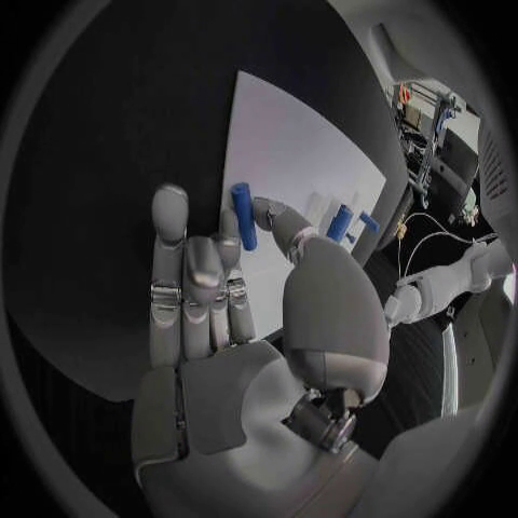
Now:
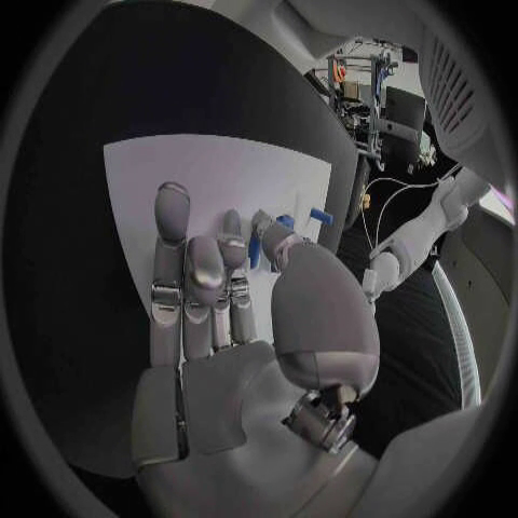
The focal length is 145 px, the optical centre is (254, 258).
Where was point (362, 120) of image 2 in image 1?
[416, 149]
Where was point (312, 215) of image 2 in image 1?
[361, 216]
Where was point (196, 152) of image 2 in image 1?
[300, 115]
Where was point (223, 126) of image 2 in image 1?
[322, 105]
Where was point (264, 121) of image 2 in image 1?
[348, 116]
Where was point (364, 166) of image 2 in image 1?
[409, 196]
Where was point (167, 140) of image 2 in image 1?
[283, 93]
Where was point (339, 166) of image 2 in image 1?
[390, 184]
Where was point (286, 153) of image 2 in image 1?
[356, 151]
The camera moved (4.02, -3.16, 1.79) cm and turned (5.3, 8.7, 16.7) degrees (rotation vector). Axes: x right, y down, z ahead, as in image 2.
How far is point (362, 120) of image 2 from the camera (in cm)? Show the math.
In image 1: (416, 149)
Lens distortion: too large to triangulate
Depth: about 115.0 cm
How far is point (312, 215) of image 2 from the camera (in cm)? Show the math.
In image 1: (361, 216)
Lens distortion: too large to triangulate
Depth: about 25.8 cm
